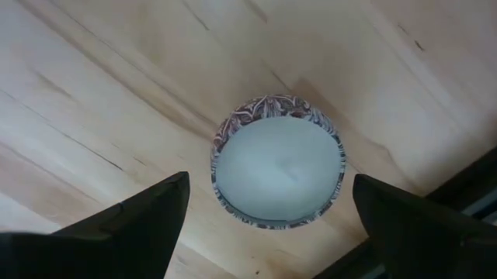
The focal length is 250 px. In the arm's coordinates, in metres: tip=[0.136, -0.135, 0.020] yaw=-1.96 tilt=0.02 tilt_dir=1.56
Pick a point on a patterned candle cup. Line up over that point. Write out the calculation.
Patterned candle cup: pixel (278, 153)
Where the gripper would land: (268, 151)
Offset right in the picture ≈ 0.002 m
Offset up in the picture ≈ 0.014 m
Picture right, in the arm's axes = (cos(yaw), sin(yaw)) = (cos(-1.96), sin(-1.96)) = (-0.379, -0.925)
Picture up, in the arm's axes = (-sin(yaw), cos(yaw)) = (0.925, -0.379)
Move = offset right × picture right + offset up × picture up = 0.002 × (-0.379, -0.925) + 0.014 × (0.925, -0.379) = (0.012, -0.007) m
New position = tip + move = (0.136, -0.135) + (0.012, -0.007) = (0.148, -0.142) m
Length of the move = √(0.012² + (-0.007)²) = 0.014 m
Lined up before the move (within 0.02 m)? 0.014 < 0.02, so yes
